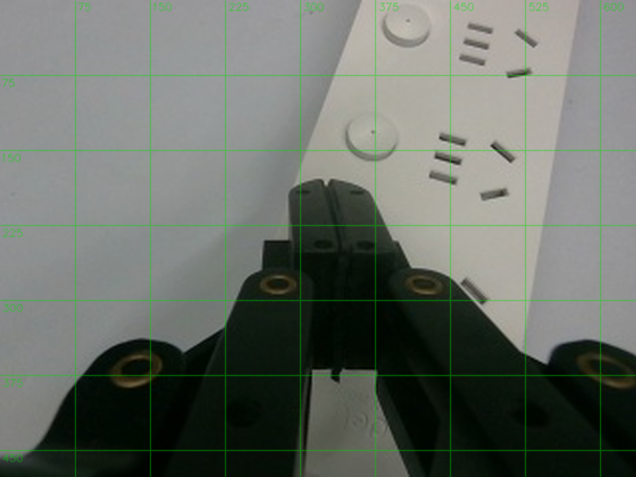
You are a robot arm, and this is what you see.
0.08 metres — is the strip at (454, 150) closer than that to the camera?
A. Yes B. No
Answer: B. No
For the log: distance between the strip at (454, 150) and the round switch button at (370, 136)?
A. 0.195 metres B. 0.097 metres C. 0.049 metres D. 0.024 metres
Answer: D. 0.024 metres
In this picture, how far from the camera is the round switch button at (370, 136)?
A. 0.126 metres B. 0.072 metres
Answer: A. 0.126 metres
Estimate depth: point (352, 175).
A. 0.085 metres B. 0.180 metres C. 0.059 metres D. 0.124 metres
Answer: D. 0.124 metres
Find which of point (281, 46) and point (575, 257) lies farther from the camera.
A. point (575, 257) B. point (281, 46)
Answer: B. point (281, 46)
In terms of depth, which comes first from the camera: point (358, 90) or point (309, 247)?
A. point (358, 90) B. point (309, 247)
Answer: B. point (309, 247)
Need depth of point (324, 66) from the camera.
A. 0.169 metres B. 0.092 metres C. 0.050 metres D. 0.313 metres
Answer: A. 0.169 metres
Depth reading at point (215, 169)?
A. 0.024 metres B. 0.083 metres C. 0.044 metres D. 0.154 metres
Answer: D. 0.154 metres
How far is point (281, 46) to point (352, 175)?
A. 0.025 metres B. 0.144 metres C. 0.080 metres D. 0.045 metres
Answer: C. 0.080 metres
